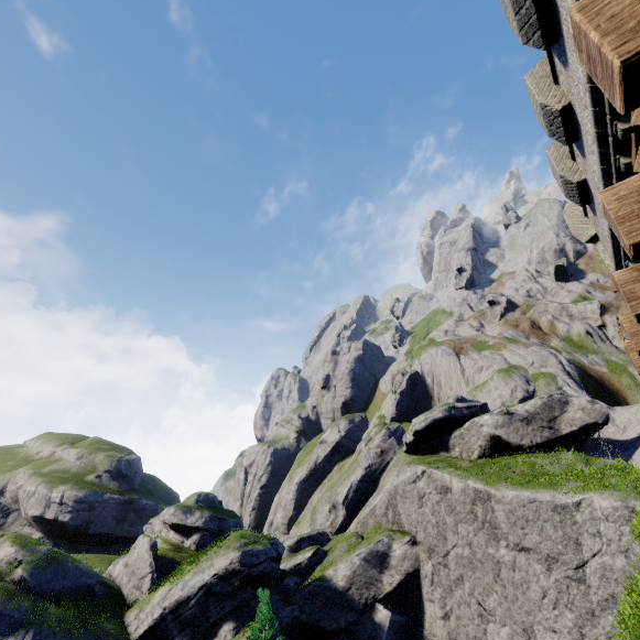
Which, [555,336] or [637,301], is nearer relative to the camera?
[637,301]

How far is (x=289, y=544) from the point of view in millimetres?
37363

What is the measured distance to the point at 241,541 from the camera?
2948 centimetres

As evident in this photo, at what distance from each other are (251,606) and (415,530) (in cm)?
1537

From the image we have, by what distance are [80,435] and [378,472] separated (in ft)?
178

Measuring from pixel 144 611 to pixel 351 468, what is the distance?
91.5 feet

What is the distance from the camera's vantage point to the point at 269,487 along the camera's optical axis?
6810cm

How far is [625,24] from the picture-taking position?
4.60ft

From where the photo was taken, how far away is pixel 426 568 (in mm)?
31571

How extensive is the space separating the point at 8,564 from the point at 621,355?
78.7m

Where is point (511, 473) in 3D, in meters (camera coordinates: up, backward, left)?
(-12.82, -29.80, -16.19)

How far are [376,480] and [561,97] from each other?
47.6m

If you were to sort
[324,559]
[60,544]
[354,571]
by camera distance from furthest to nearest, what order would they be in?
[60,544] → [324,559] → [354,571]

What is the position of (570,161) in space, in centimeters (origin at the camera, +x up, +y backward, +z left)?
(494, -1068, -778)

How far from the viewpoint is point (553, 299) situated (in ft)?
249

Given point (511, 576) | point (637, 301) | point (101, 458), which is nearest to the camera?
point (637, 301)

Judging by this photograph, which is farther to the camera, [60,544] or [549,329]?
[549,329]

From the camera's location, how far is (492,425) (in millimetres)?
33916

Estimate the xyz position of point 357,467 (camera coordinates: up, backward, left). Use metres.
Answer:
(-19.92, -48.36, -5.18)

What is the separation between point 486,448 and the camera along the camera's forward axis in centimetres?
3396

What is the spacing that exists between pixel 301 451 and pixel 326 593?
42815 mm

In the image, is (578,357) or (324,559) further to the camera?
(578,357)

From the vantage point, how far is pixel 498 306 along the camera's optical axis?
250 feet
